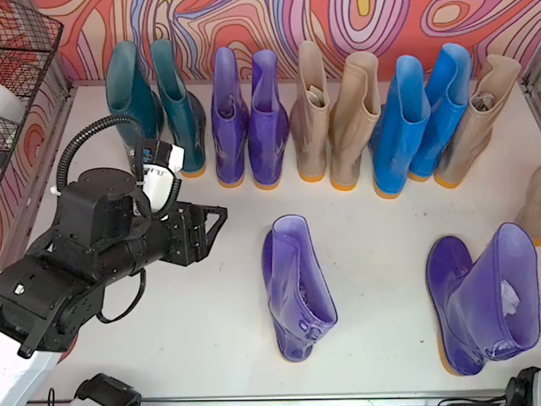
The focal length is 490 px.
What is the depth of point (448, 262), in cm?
88.5
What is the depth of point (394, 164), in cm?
93.0
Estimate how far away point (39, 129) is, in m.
1.168
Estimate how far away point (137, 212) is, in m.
0.609
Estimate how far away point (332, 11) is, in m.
1.120
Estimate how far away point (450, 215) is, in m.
0.998
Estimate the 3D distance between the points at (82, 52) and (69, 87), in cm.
10.7
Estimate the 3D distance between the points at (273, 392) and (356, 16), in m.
0.790
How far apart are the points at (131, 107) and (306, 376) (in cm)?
53.4
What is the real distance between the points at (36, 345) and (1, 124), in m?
0.412
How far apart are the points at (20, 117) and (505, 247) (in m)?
0.725
